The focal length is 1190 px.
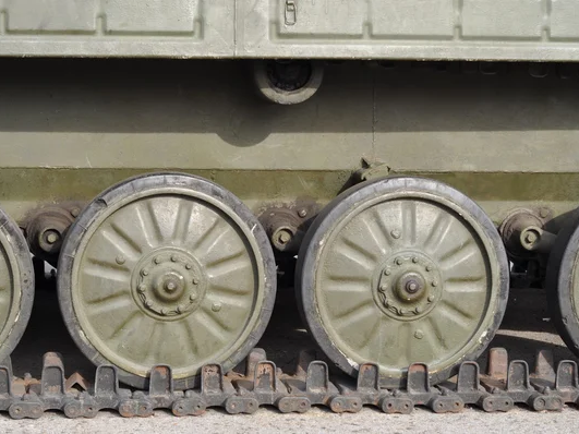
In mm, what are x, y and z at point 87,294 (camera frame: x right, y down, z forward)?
(-924, 357, 5423)

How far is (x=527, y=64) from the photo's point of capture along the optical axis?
579 cm

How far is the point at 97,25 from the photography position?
5.21 metres

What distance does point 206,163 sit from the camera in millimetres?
5782

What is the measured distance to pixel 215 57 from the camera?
17.3ft

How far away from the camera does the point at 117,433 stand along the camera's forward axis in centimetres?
509

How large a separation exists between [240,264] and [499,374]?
136cm

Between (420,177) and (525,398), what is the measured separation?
1146 mm

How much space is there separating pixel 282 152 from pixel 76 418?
1618mm

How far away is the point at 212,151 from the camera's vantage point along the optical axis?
5.77m

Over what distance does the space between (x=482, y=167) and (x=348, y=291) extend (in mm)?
1009

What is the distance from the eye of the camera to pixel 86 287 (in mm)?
5419

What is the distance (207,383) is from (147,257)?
636 millimetres

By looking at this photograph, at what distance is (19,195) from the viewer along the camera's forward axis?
5.74 m

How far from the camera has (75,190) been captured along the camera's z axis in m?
5.77

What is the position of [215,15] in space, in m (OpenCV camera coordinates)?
(-0.33, -0.89, 5.24)

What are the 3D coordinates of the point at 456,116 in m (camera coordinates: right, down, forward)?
(0.83, -0.50, 5.89)

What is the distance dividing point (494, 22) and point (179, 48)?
1431 mm
